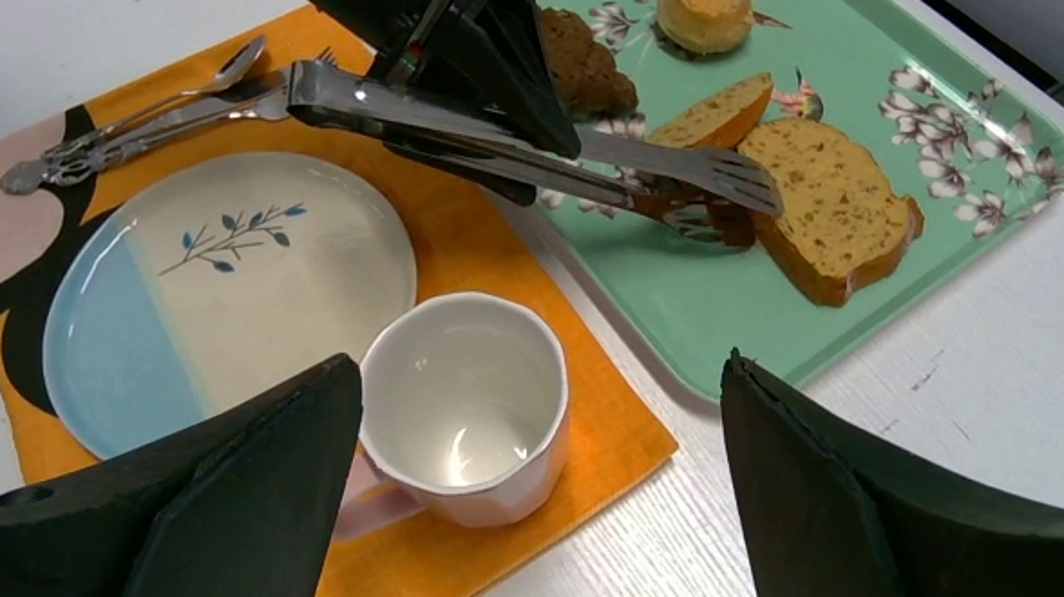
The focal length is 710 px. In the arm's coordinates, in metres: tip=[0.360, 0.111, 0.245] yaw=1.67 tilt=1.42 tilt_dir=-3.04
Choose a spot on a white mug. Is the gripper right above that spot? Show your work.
White mug: at (464, 379)
Spot straight below the gripper: (555, 564)
Gap right in the image ≈ -0.045 m
Gap up in the image ≈ 0.075 m
Image right, in the arm's axes = (cos(yaw), sin(yaw)) = (cos(1.67), sin(1.67)) = (-0.099, 0.995)
Image up, in the arm's axes = (-sin(yaw), cos(yaw)) = (-0.995, -0.099)
Move = gap right × image right + gap up × image up = -0.045 × (-0.099, 0.995) + 0.075 × (-0.995, -0.099) = (-0.070, -0.052) m
New position = tip + move = (0.360, 0.111) + (-0.070, -0.052) = (0.290, 0.059) m
Length of the move = √((-0.070)² + (-0.052)²) = 0.087 m
Lined up (within 0.02 m)? 0.087 ≥ 0.02, so no
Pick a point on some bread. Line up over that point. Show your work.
Bread: at (845, 230)
Spot straight below the gripper: (555, 564)
Gap right in the image ≈ 0.164 m
Gap up in the image ≈ 0.179 m
Image right, in the arm's axes = (cos(yaw), sin(yaw)) = (cos(1.67), sin(1.67)) = (-0.099, 0.995)
Image up, in the arm's axes = (-sin(yaw), cos(yaw)) = (-0.995, -0.099)
Move = gap right × image right + gap up × image up = 0.164 × (-0.099, 0.995) + 0.179 × (-0.995, -0.099) = (-0.194, 0.145) m
New position = tip + move = (0.360, 0.111) + (-0.194, 0.145) = (0.166, 0.256) m
Length of the move = √((-0.194)² + 0.145²) = 0.242 m
Lined up already (within 0.02 m)? 0.242 ≥ 0.02, so no
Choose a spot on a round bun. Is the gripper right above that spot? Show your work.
Round bun: at (704, 2)
Spot straight below the gripper: (555, 564)
Gap right in the image ≈ 0.094 m
Gap up in the image ≈ 0.351 m
Image right, in the arm's axes = (cos(yaw), sin(yaw)) = (cos(1.67), sin(1.67)) = (-0.099, 0.995)
Image up, in the arm's axes = (-sin(yaw), cos(yaw)) = (-0.995, -0.099)
Move = gap right × image right + gap up × image up = 0.094 × (-0.099, 0.995) + 0.351 × (-0.995, -0.099) = (-0.359, 0.059) m
New position = tip + move = (0.360, 0.111) + (-0.359, 0.059) = (0.001, 0.170) m
Length of the move = √((-0.359)² + 0.059²) = 0.364 m
Lined up (within 0.02 m)? 0.364 ≥ 0.02, so no
